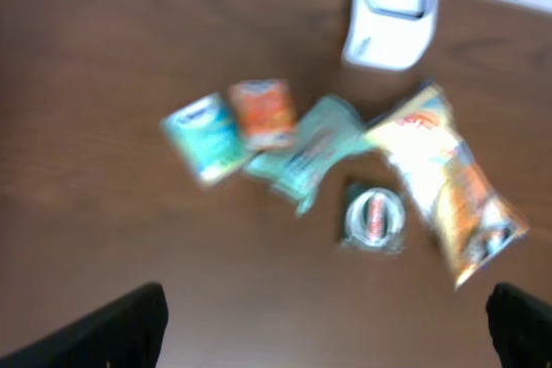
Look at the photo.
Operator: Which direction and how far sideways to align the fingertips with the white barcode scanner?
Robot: 74 mm right
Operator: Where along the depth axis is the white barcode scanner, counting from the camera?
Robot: Approx. 352 mm
